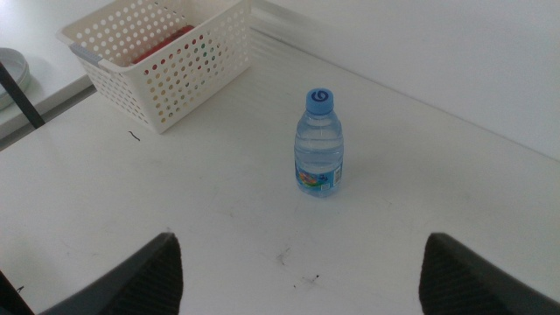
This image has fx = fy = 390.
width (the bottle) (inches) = 2.3
